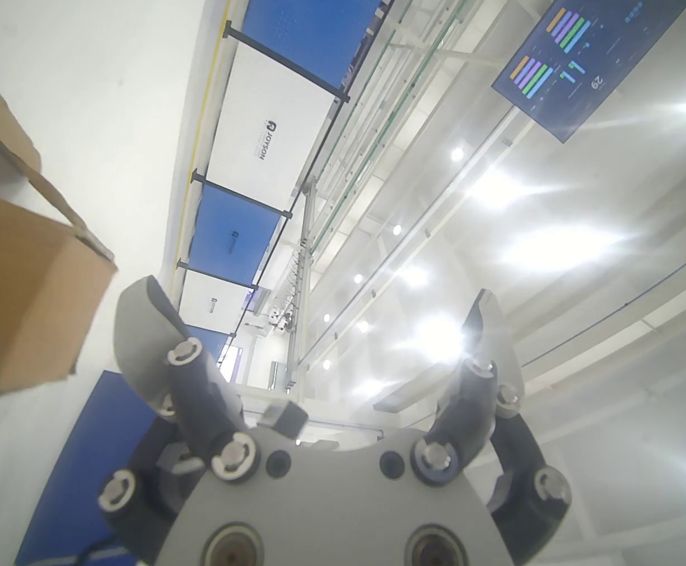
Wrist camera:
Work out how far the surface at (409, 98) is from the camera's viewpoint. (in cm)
Depth: 521.0 cm.
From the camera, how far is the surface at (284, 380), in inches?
I'd estimate 266.9 in.
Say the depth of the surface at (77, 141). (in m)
That's 0.209 m.
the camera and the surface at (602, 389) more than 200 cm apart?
yes
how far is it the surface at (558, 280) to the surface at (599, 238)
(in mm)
Estimated: 961 mm.
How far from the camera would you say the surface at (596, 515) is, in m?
It's roughly 3.702 m from the lens.
